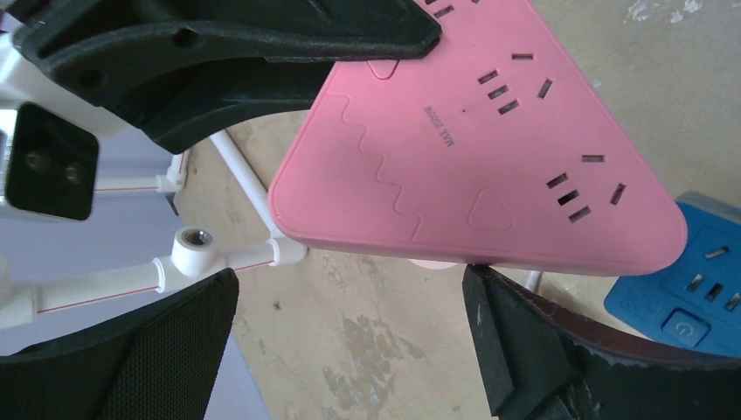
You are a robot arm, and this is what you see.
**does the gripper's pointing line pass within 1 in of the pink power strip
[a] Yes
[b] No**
[b] No

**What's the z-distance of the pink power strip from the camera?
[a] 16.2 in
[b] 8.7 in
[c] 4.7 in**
[c] 4.7 in

